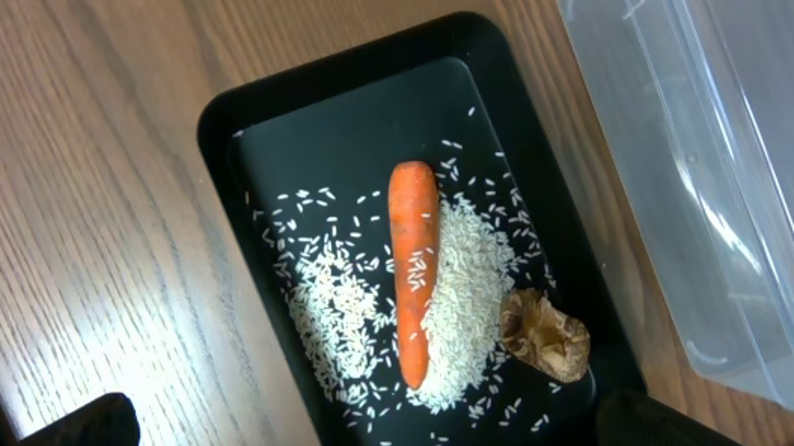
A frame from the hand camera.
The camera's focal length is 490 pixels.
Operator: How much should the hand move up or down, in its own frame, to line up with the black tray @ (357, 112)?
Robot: up 0.4 inches
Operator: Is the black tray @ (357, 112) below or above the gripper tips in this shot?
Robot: above
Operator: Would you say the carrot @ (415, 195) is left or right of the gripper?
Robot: right
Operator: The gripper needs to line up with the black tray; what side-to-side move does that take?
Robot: left 0.3 inches
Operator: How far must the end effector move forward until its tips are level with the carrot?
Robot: ~8.0 inches
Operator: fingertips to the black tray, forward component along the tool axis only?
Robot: ~9.7 inches
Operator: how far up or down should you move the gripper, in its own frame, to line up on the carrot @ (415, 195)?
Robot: down 1.2 inches
